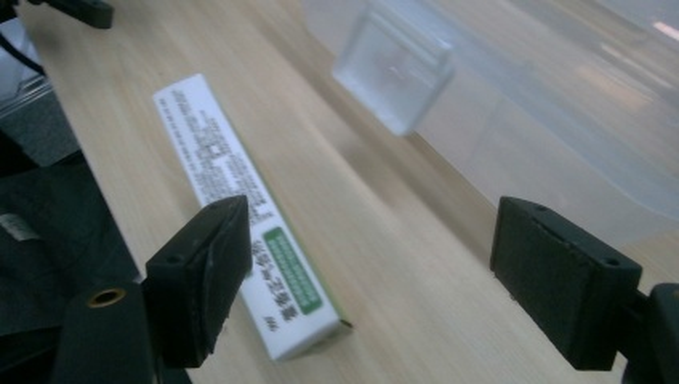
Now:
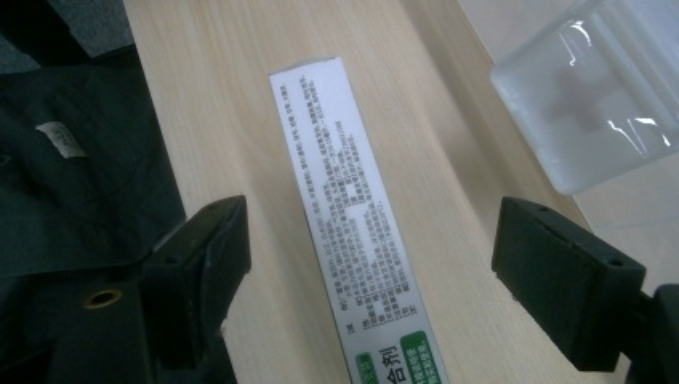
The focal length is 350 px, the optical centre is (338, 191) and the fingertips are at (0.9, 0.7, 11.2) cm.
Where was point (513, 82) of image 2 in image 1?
[351, 71]
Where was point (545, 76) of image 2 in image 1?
[368, 61]
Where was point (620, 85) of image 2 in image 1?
[408, 53]
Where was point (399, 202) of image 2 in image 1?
[307, 195]
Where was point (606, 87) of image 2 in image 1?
[400, 57]
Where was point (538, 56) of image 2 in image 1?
[360, 50]
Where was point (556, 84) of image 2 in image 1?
[375, 64]
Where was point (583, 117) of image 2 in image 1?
[397, 81]
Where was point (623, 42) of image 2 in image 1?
[394, 24]
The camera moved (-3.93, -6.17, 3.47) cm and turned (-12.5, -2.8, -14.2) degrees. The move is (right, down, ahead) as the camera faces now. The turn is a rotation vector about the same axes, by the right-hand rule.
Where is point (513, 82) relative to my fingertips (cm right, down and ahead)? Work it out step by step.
Same point in image 1: (351, 71)
Lens distortion: small
Corrected for the turn = (351, 71) rotated by (12.5, 2.8, 14.2) degrees = (413, -13)
Shift in x = 413 − 513 = -100 px
Pixels from centre = 413 − 338 = 75 px
Depth = (focal length × move right − pixels from centre × move ahead) / shift = (350 × (-3.93) − 75 × 3.47) / (-100) = (-1375.5 − 260.25) / (-100) = -1635.75 / (-100) = 16.4 cm
Right of the camera = (x − centre x) × depth / focal length = (513 − 338) × 16.4 / 350 = 8.2 cm
Down from the camera = (y − centre y) × depth / focal length = (82 − 191) × 16.4 / 350 = -5.1 cm
Offset = (right, down, depth) − fingertips = (8.2, -5.1, 16.4) − (0.9, 0.7, 11.2) = (7.3, -5.8, 5.2) cm
Between the fingers? no
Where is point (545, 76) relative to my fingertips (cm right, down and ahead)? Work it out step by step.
Same point in image 1: (368, 61)
Lens distortion: small
Corrected for the turn = (368, 61) rotated by (12.5, 2.8, 14.2) degrees = (435, -20)
Shift in x = 435 − 545 = -110 px
Pixels from centre = 435 − 338 = 97 px
Depth = (focal length × move right − pixels from centre × move ahead) / shift = (350 × (-3.93) − 97 × 3.47) / (-110) = (-1375.5 − 336.59) / (-110) = -1712.09 / (-110) = 15.6 cm
Right of the camera = (x − centre x) × depth / focal length = (545 − 338) × 15.6 / 350 = 9.2 cm
Down from the camera = (y − centre y) × depth / focal length = (76 − 191) × 15.6 / 350 = -5.1 cm
Offset = (right, down, depth) − fingertips = (9.2, -5.1, 15.6) − (0.9, 0.7, 11.2) = (8.3, -5.8, 4.4) cm
Between the fingers? no
